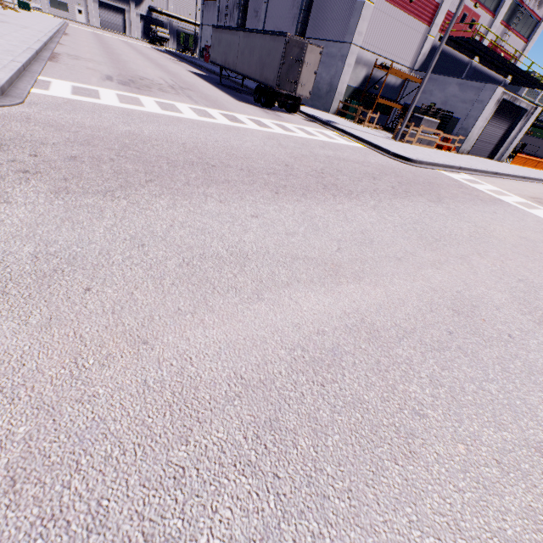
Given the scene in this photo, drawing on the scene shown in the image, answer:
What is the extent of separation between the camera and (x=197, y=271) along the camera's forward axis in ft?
11.3

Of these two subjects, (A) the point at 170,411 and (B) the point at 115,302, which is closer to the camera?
(A) the point at 170,411

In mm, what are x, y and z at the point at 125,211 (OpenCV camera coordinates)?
(-2223, -914, 4148)

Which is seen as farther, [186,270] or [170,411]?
[186,270]

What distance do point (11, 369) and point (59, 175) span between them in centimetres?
377

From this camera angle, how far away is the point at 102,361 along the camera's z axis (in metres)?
2.26

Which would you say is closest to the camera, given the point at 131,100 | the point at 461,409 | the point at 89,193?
the point at 461,409

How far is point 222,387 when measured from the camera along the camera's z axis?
7.65 ft

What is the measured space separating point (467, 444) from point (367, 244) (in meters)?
3.50

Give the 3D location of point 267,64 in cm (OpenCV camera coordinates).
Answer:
(-25, -1351, 1769)

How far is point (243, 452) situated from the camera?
198 cm

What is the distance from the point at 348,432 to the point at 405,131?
72.7ft

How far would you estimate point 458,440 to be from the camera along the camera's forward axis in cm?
246

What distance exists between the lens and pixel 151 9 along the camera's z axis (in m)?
60.4

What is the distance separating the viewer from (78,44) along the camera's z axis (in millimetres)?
22078

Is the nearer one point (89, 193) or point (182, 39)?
point (89, 193)

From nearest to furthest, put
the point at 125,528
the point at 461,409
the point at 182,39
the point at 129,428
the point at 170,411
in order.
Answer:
the point at 125,528 < the point at 129,428 < the point at 170,411 < the point at 461,409 < the point at 182,39

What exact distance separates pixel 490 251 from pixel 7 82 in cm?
1344

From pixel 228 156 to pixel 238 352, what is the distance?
650 centimetres

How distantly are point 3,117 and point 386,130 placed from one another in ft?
91.7

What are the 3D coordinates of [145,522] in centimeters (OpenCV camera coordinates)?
(-73, 146, 158)

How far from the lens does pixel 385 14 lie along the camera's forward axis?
21.2 m

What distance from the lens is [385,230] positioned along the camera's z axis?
6090mm
